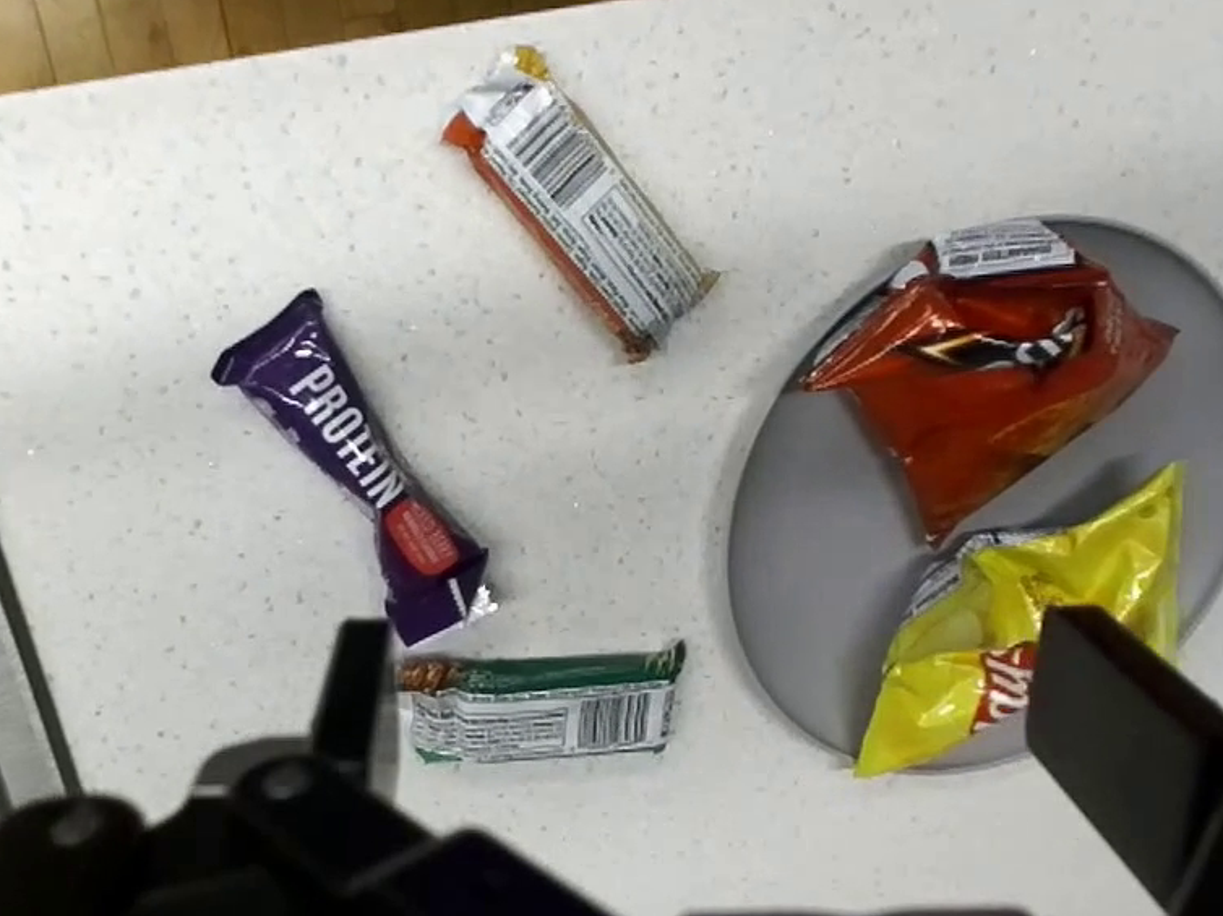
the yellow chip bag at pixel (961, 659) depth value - 0.522 metres.
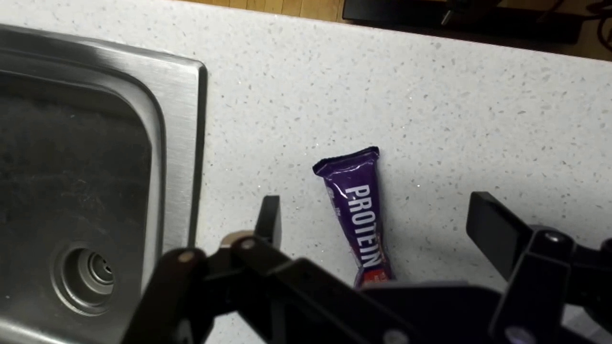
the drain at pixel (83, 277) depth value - 0.531 metres.
